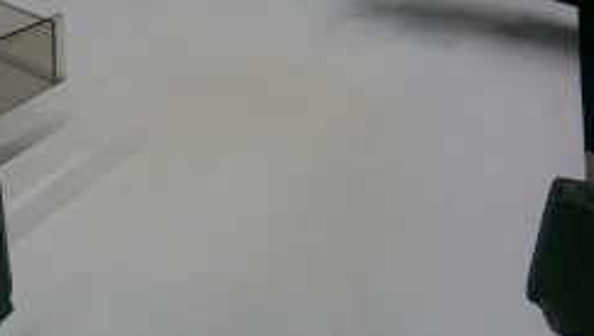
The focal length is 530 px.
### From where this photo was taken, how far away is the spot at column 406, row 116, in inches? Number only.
12.4

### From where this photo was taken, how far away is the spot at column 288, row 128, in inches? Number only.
11.1

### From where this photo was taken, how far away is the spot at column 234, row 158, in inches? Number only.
9.9

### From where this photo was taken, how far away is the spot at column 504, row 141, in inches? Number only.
12.2

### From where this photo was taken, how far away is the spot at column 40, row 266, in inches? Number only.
7.0

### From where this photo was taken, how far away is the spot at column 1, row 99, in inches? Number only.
7.5

